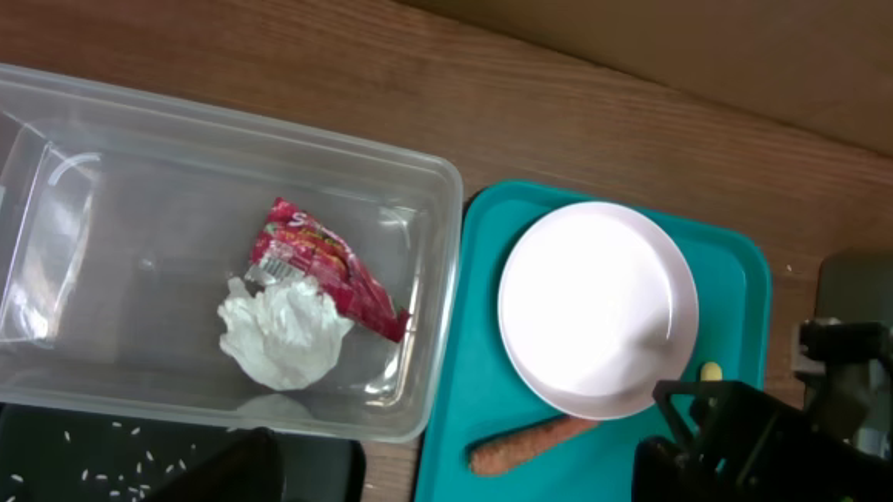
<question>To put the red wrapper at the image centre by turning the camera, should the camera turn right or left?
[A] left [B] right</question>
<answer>[A]</answer>
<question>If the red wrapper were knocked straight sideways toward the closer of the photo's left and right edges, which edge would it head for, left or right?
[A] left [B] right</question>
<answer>[A]</answer>
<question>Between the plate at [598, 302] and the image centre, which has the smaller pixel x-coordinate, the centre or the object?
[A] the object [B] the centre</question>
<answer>[B]</answer>
